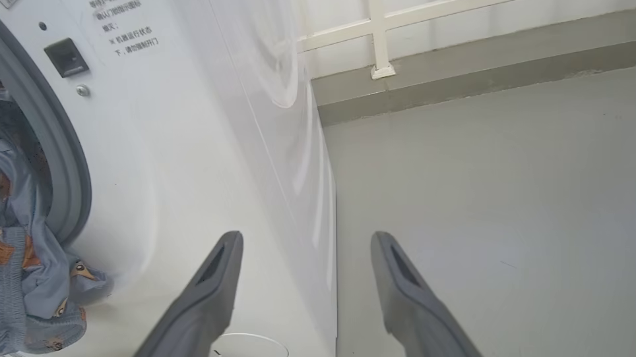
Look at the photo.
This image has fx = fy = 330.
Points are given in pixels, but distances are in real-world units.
<question>Now find how far the spot at <198, 303> is from the spot at <86, 108>. Reply in plain English.</question>
<answer>The estimated distance from the spot at <198, 303> to the spot at <86, 108> is 8.6 inches.</answer>
<question>Please determine whether the spot at <177, 195> is closer to the camera than the spot at <280, 273>. Return a boolean.</question>
<answer>True</answer>
<question>Of the spot at <117, 67> and the spot at <245, 42>, which lies nearer to the camera? Reply in plain English.</question>
<answer>Between the spot at <117, 67> and the spot at <245, 42>, the lens is nearest to the spot at <117, 67>.</answer>
<question>The spot at <198, 303> or the spot at <86, 108>: which one is farther away from the camera? Reply in plain English.</question>
<answer>In this photo, of the spot at <198, 303> and the spot at <86, 108>, the more distant one is the spot at <86, 108>.</answer>
<question>For this image, determine the depth of the spot at <426, 317>. Reply in plain English.</question>
<answer>The image puts the spot at <426, 317> at a depth of 2.8 inches.</answer>
<question>what's the real distance the spot at <280, 273> to the spot at <245, 42>
Reply in plain English.</question>
<answer>The segment joining the spot at <280, 273> and the spot at <245, 42> has a length of 8.0 inches.</answer>
